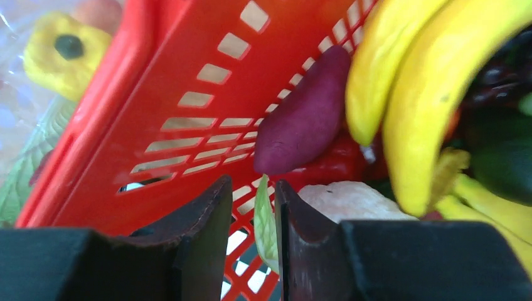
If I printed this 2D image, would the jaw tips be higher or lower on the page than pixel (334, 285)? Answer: higher
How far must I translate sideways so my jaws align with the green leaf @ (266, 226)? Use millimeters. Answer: 8 mm right
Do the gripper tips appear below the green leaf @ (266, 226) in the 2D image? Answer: no
